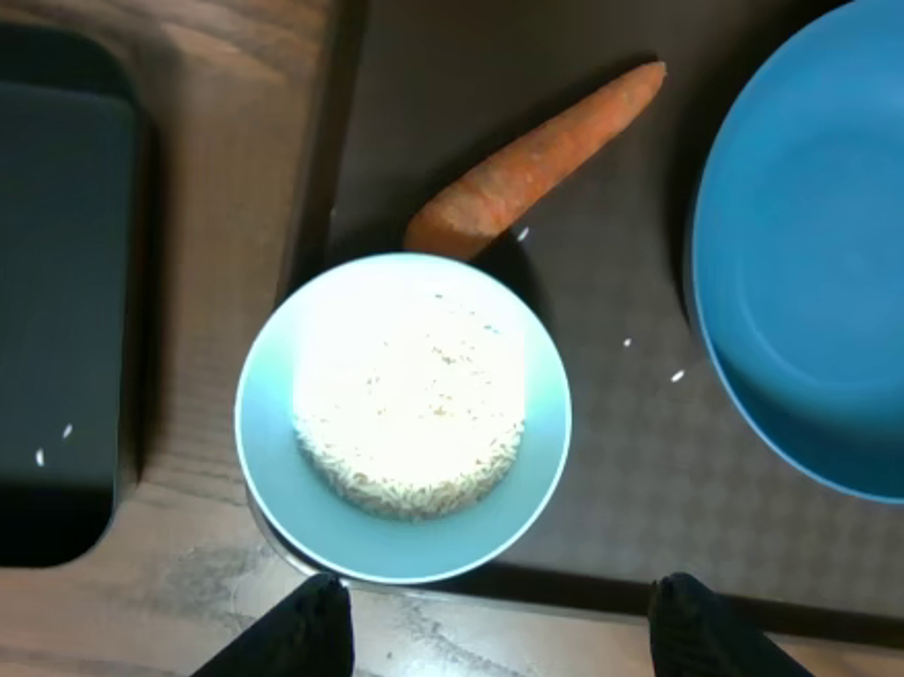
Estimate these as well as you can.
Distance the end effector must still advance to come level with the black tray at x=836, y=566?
17.8 centimeters
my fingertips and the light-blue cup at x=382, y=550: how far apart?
17.3 centimeters
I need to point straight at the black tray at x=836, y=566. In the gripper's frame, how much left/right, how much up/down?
16.5 centimeters right and 15.4 centimeters down
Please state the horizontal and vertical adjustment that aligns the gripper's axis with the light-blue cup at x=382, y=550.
4.3 centimeters left and 10.3 centimeters down
